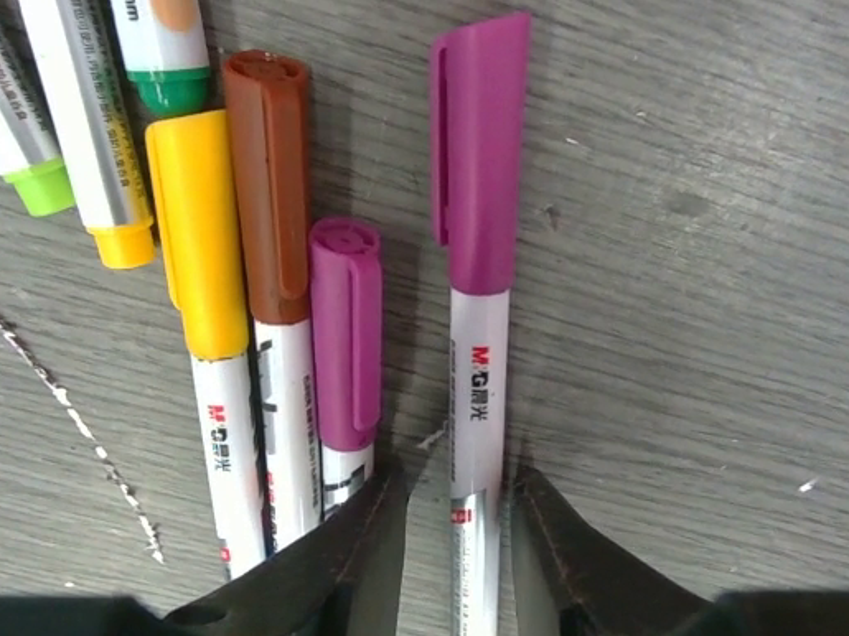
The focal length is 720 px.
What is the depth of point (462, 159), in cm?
10.7
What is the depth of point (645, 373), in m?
0.14
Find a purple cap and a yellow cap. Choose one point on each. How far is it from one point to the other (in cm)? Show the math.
Purple cap: pixel (478, 58), depth ≈ 9.9 cm
Yellow cap: pixel (187, 140), depth ≈ 10.7 cm
Gap across the image ≈ 4.5 cm
Depth gap = 10.7 - 9.9 = 0.8 cm
Distance = √(gap across the image² + depth gap²) = √(4.5² + 0.8²) = 4.6 cm
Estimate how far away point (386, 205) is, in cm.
12.2
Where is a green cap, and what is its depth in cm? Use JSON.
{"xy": [42, 182], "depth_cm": 11.2}
